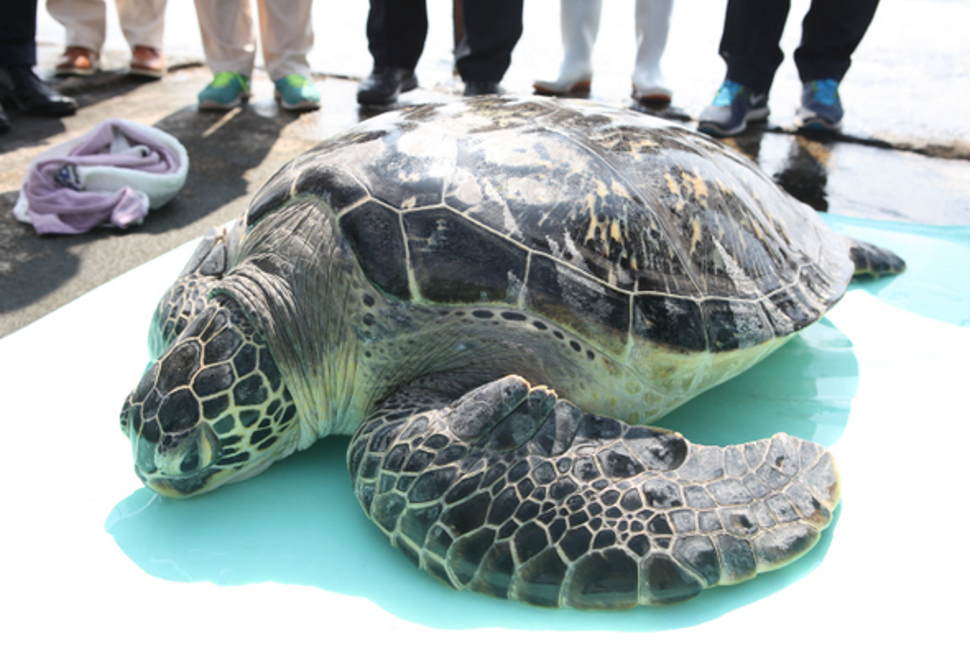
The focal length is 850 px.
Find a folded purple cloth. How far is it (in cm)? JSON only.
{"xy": [102, 178], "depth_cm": 164.4}
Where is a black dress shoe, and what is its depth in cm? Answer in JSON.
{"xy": [385, 86], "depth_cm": 245.0}
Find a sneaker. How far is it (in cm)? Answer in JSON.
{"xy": [732, 110], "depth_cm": 219.9}
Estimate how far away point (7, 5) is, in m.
2.055
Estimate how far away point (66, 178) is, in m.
1.633
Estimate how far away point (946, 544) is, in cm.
87.5
